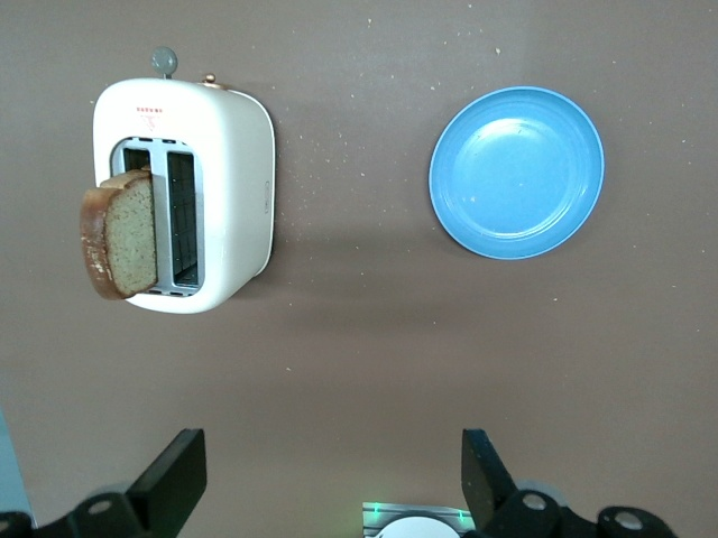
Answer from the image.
**Question:** how wide the blue plate at x=516, y=170 is?
a) 347 millimetres
b) 200 millimetres
**Answer:** b)

**Question:** Tell me how far into the scene the white toaster at x=237, y=168 sits, measured from the camera.
a) 200 millimetres
b) 411 millimetres
**Answer:** b)

**Question:** Quick one: depth of the blue plate at x=516, y=170?
a) 2048 millimetres
b) 517 millimetres
c) 1029 millimetres
d) 260 millimetres
**Answer:** b)

